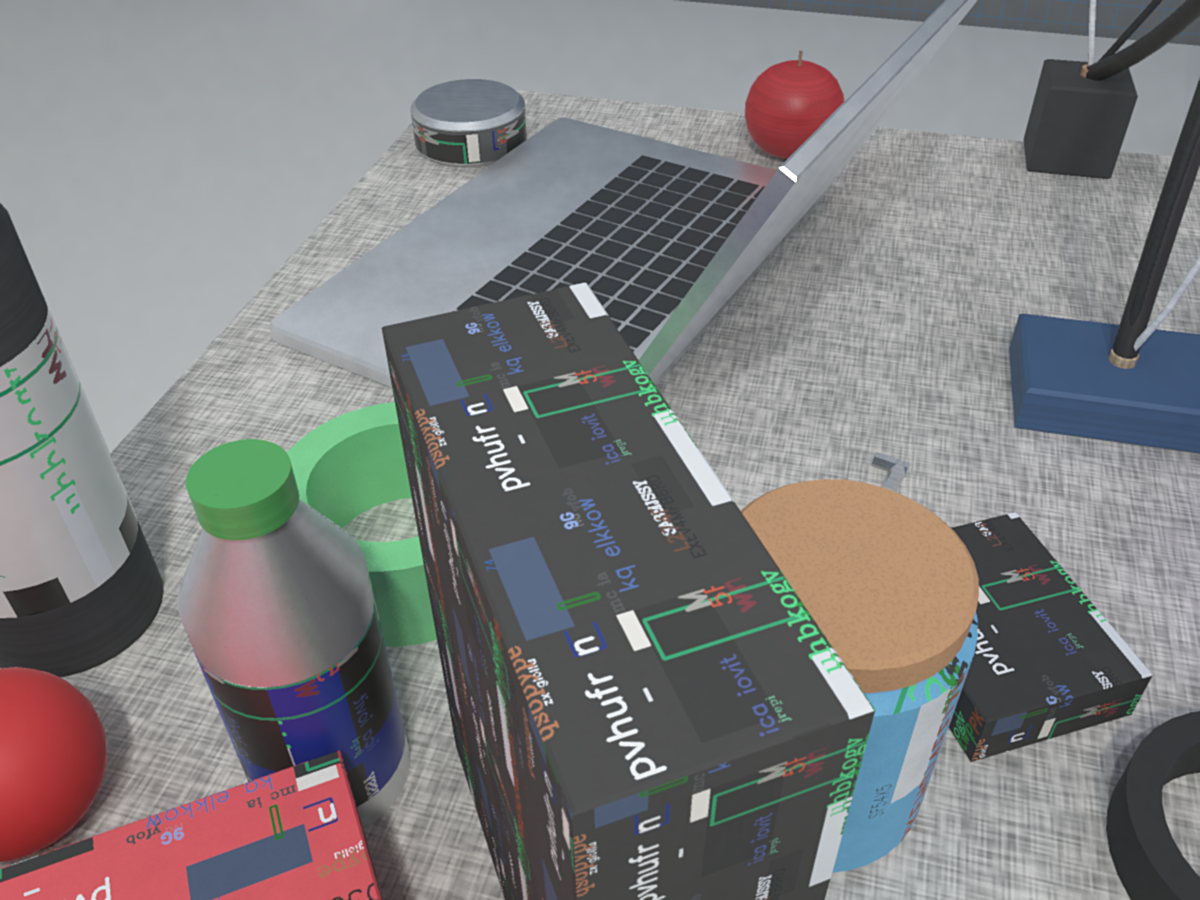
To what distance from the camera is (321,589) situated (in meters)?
0.330

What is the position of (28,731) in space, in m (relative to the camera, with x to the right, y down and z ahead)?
(-0.194, 0.096, 0.367)

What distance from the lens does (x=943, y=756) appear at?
421 mm

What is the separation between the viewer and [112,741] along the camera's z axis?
430 mm

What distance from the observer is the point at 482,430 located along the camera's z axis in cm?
25.9

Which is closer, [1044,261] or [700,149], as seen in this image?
[1044,261]

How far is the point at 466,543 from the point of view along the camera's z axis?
0.232 meters

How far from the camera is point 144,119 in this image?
2677 millimetres

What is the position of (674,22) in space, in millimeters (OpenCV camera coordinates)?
(216, -1238, 3124)

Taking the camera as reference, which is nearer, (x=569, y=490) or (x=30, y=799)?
(x=569, y=490)

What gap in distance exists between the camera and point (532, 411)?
264 mm

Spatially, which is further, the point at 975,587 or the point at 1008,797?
the point at 1008,797

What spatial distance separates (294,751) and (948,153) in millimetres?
655

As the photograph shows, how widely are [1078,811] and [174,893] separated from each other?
1.036ft

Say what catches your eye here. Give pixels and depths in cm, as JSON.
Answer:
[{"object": "box", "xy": [1036, 649], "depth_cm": 42.4}, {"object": "can", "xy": [468, 122], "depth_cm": 77.2}]

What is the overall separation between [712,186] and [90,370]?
151.8 cm

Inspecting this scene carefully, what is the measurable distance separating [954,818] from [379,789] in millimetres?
213

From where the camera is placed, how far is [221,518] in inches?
12.10
